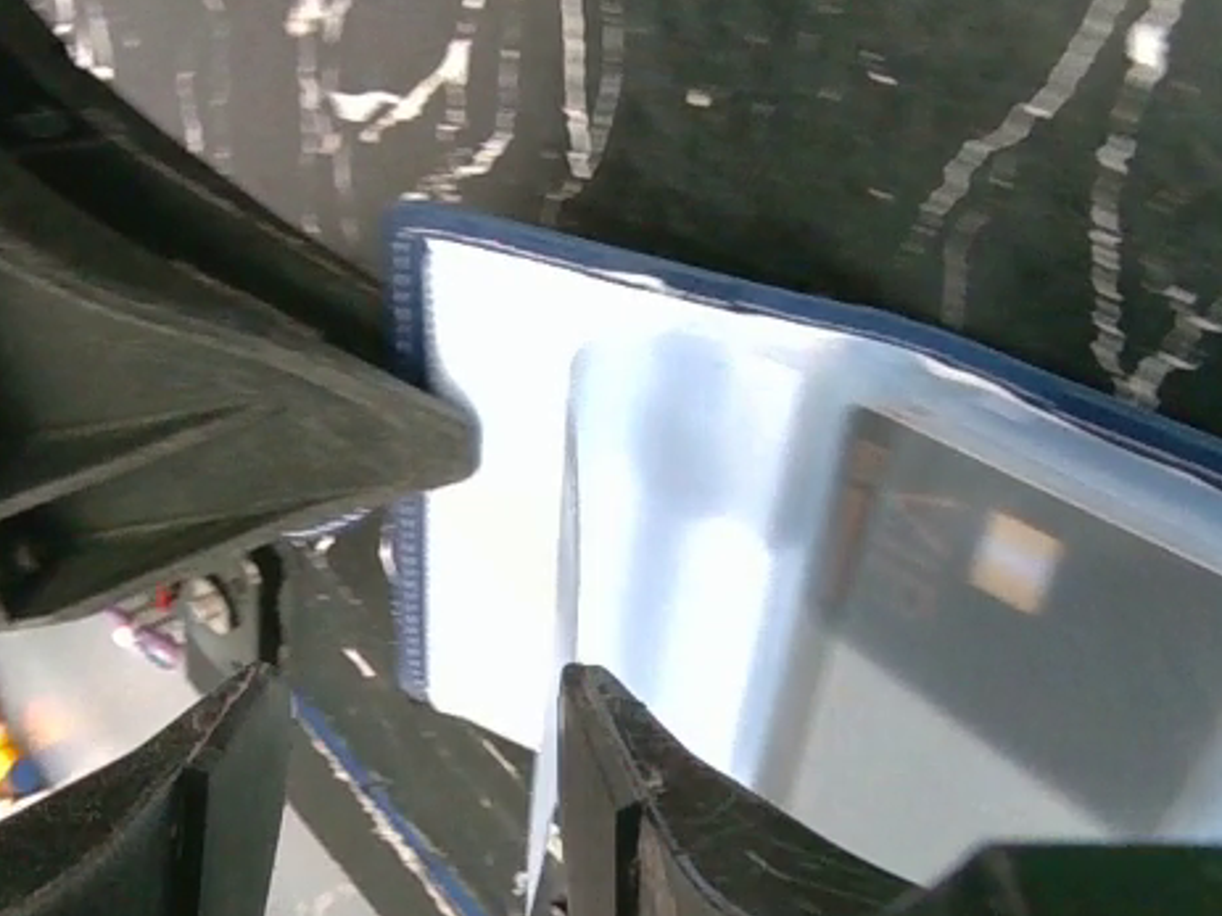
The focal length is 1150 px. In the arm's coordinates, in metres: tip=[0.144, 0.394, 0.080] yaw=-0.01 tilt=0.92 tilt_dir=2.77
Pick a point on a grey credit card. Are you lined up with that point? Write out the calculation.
Grey credit card: pixel (1043, 619)
Where the gripper would land, going straight down: (673, 549)
Error right in the picture: about 0.053 m
Error up in the picture: about 0.017 m, ignoring height (the point only appears below the landing spot because of the viewpoint)
Picture right, in the arm's axes = (cos(yaw), sin(yaw)) = (cos(-0.01), sin(-0.01)) = (1.000, -0.010)
Picture up, in the arm's axes = (-sin(yaw), cos(yaw)) = (0.010, 1.000)
Move = error right * picture right + error up * picture up = 0.053 * (1.000, -0.010) + 0.017 * (0.010, 1.000) = (0.053, 0.016) m
Target = tip + move = (0.144, 0.394) + (0.053, 0.016) = (0.197, 0.410) m
Length of the move = sqrt(0.053^2 + 0.016^2) = 0.055 m
Lined up (within 0.02 m)? 0.055 >= 0.02, so no
